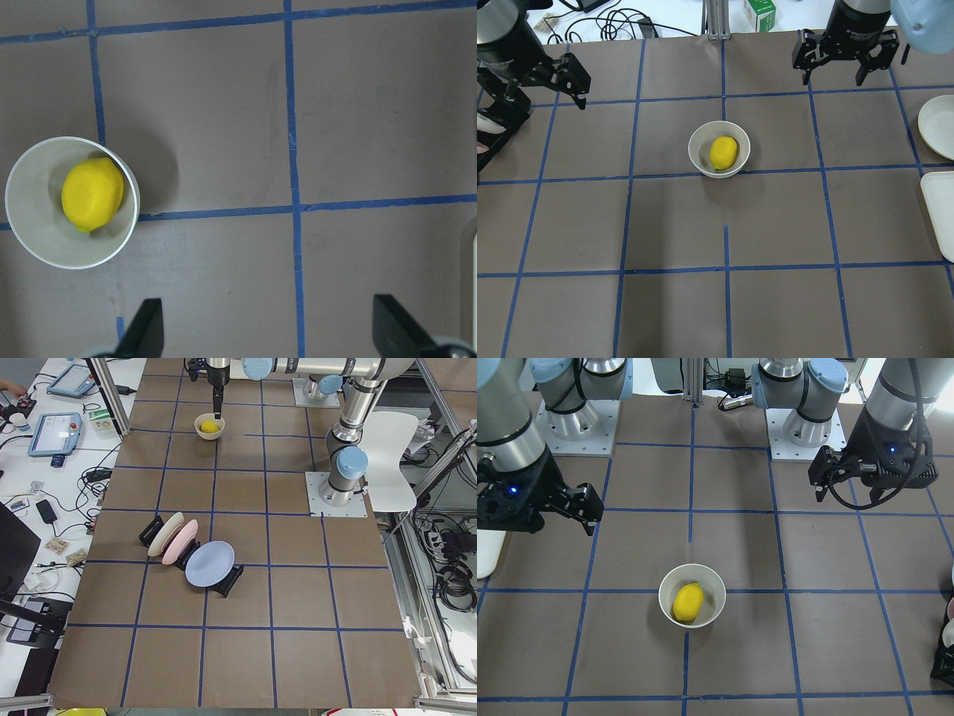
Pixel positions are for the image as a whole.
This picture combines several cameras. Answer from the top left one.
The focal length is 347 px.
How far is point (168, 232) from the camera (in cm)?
46.3
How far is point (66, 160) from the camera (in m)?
0.434
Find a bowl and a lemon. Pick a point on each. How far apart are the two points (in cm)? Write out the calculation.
Bowl: at (45, 242), depth ~ 41.3 cm
Lemon: at (92, 193), depth ~ 40.2 cm
Gap across the image ~ 8.5 cm
Depth gap = 41.3 - 40.2 = 1.1 cm
Distance = sqrt(gap across the image**2 + depth gap**2) = sqrt(8.5**2 + 1.1**2) = 8.6 cm
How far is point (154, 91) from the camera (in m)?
0.440
